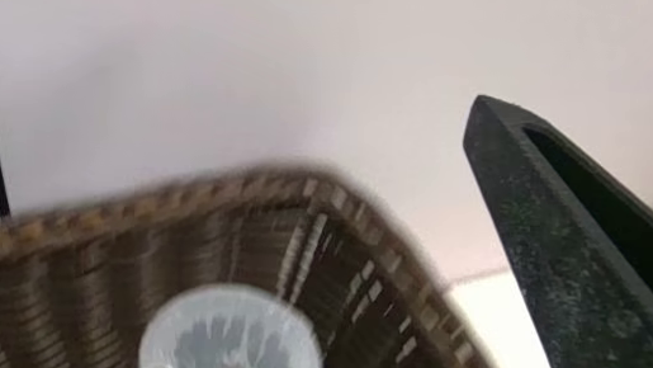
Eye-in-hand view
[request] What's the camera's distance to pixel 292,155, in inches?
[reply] about 11.9 inches
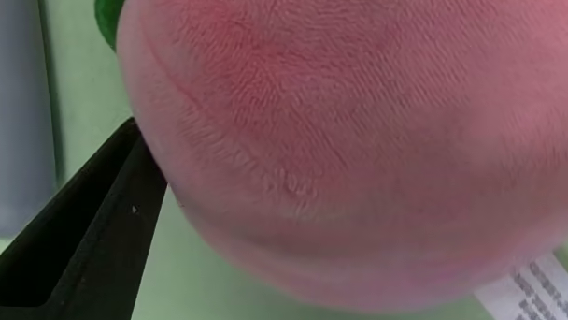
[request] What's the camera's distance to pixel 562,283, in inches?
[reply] about 6.2 inches
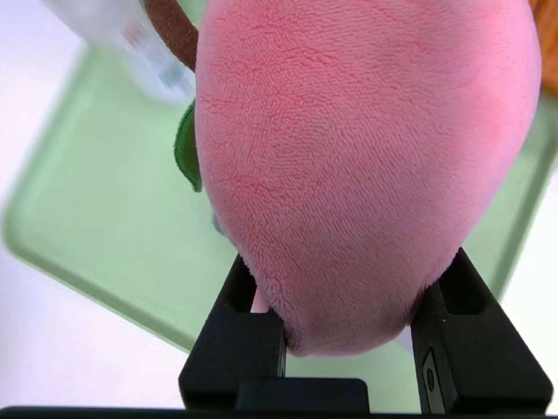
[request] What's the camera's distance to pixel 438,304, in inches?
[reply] about 3.0 inches
